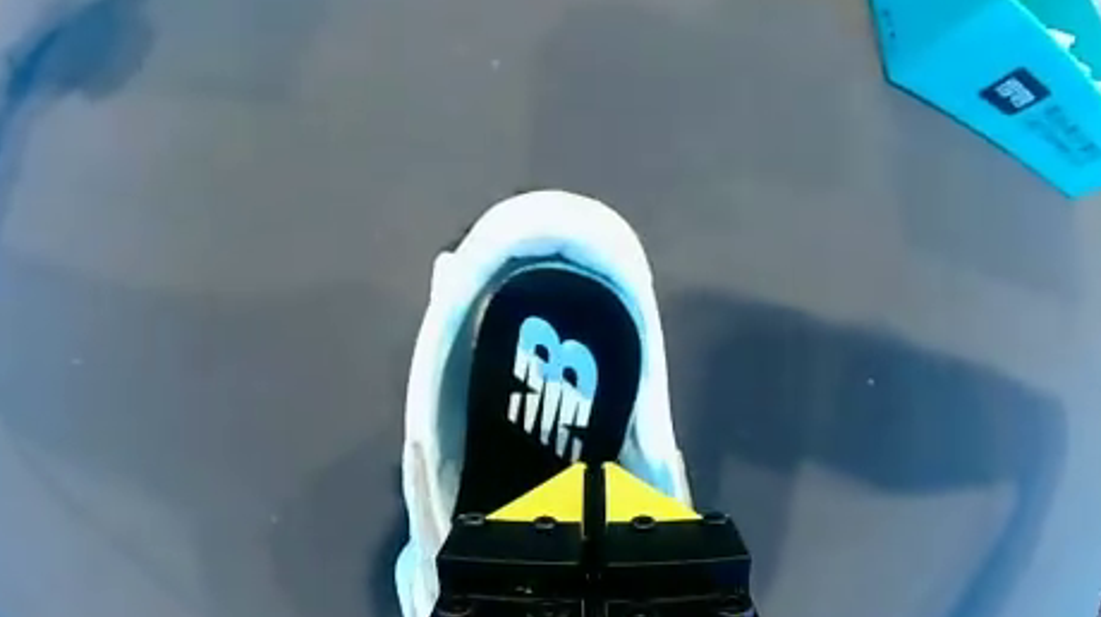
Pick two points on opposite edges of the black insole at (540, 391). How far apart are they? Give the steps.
Real span ≈ 5.1 cm
Edge pixels: (469, 384), (633, 401)
Apparent span = √((633 − 469)² + (401 − 384)²) = 165 px
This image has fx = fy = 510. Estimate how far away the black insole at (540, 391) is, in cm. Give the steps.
Distance = focal length × real span / apparent span = 510 × 5.1 / 165 = 15.8 cm
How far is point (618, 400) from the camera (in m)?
0.15
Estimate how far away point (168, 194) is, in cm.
21.0
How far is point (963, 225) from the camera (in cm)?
33.6
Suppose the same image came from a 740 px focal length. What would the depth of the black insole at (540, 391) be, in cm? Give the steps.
Distance = focal length × real span / apparent span = 740 × 5.1 / 165 = 22.9 cm
